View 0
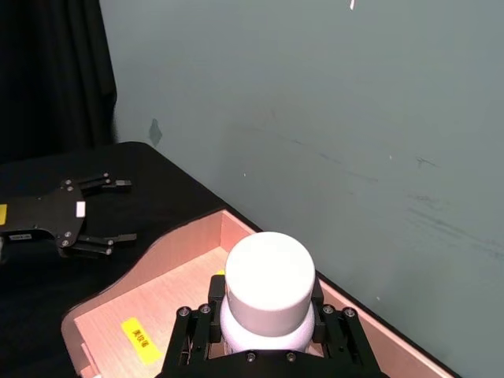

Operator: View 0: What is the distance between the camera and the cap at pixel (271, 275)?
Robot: Approx. 120 mm.
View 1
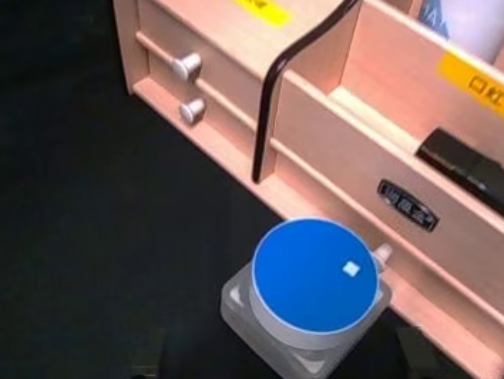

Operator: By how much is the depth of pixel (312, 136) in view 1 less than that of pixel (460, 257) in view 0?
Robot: 74 mm.
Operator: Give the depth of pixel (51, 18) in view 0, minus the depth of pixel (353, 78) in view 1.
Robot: 458 mm.
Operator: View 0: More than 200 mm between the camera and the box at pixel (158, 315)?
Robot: Yes.
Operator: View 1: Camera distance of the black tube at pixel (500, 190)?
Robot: Approx. 256 mm.
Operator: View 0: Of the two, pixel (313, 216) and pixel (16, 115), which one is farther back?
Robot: Pixel (16, 115).
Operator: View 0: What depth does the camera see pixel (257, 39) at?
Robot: Approx. 458 mm.
